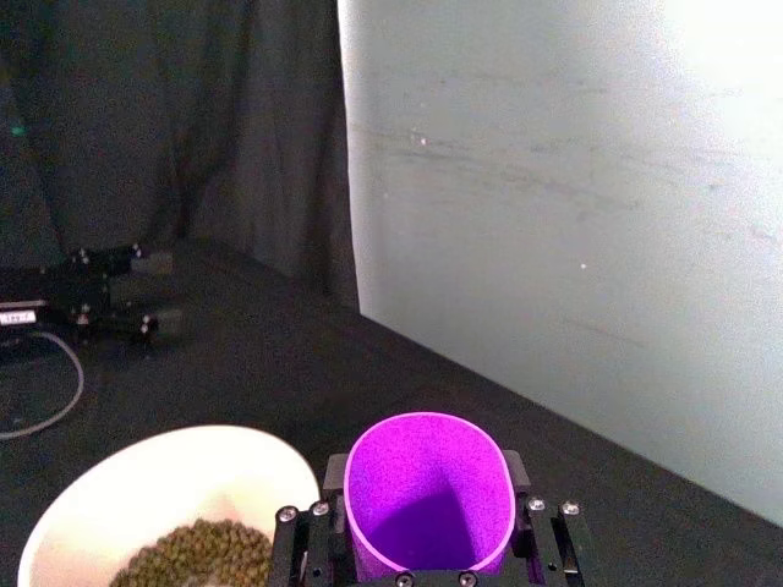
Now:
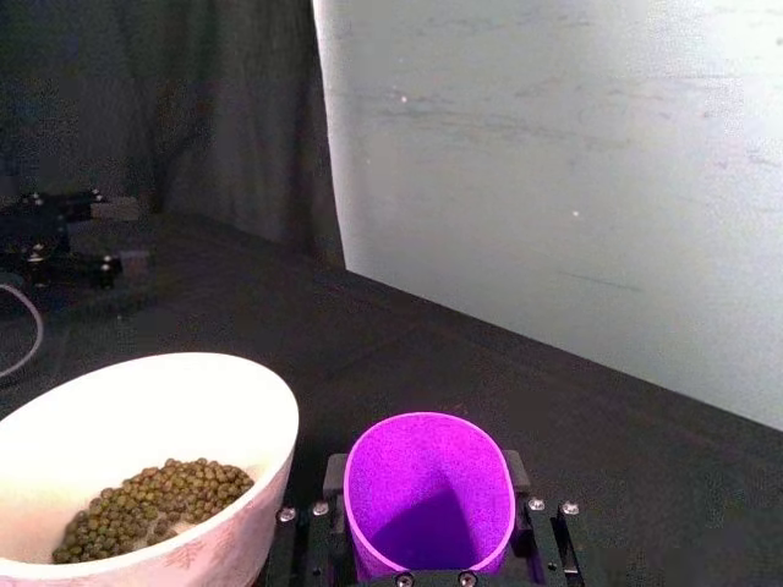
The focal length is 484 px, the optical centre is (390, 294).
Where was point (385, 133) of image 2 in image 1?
[404, 172]
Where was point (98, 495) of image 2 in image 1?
[136, 554]
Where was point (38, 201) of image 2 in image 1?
[85, 259]
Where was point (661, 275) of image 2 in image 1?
[663, 333]
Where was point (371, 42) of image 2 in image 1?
[394, 84]
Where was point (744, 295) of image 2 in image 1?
[742, 359]
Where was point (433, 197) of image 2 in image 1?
[447, 236]
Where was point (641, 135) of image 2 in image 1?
[650, 199]
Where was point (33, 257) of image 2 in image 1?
[81, 320]
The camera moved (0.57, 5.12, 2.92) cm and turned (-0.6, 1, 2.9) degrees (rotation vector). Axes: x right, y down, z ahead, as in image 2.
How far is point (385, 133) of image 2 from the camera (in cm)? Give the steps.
Same point in image 1: (404, 172)
Lens distortion: small
Corrected for the turn = (404, 172) rotated by (0.6, -1, -2.9) degrees = (389, 166)
Shift in y = 166 - 133 = 33 px
Pixels from centre = 166 - 294 = -128 px
Depth = (focal length × move down - pixels from centre × move ahead) / shift = (484 × 5.12 - (-128) × 2.92) / 33 = (2478.08 - (-373.76)) / 33 = 2851.84 / 33 = 86.4 cm
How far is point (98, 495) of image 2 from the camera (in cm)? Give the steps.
Same point in image 1: (136, 554)
Lens distortion: small
Corrected for the turn = (136, 554) rotated by (0.6, -1, -2.9) degrees = (140, 563)
Shift in y = 563 - 495 = 68 px
Pixels from centre = 563 - 294 = 269 px
Depth = (focal length × move down - pixels from centre × move ahead) / shift = (484 × 5.12 - 269 × 2.92) / 68 = (2478.08 - 785.48) / 68 = 1692.6 / 68 = 24.9 cm
